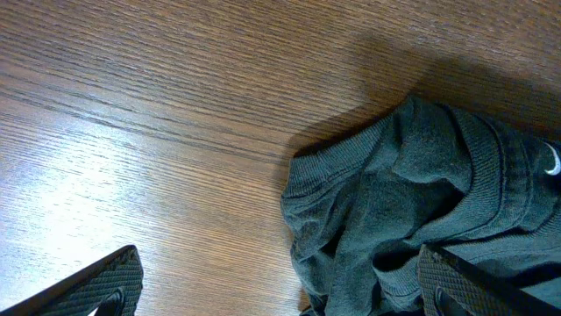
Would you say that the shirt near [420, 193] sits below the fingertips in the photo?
No.
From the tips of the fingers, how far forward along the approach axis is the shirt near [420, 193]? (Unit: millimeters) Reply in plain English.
Moving straight along its axis, the tool tip reaches the level of the shirt near [420, 193] after 60 mm.
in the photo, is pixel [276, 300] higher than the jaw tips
No.
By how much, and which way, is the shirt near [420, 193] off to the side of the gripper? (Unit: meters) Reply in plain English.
The horizontal offset in the image from the tool tip to the shirt near [420, 193] is 0.076 m to the right.
